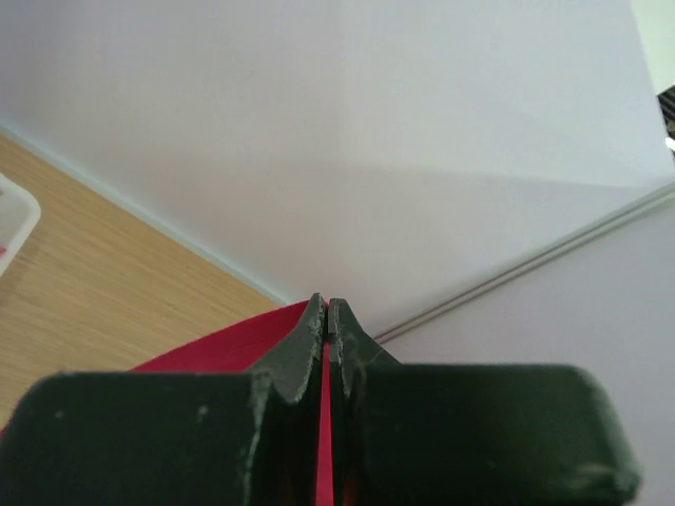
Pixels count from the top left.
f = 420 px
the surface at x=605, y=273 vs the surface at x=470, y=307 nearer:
The surface at x=605, y=273.
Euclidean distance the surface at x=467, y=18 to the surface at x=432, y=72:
96mm.
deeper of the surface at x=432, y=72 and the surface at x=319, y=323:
The surface at x=432, y=72.
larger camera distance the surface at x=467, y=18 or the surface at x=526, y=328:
The surface at x=526, y=328.
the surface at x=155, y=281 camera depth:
808mm.
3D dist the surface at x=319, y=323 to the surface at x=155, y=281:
778mm.
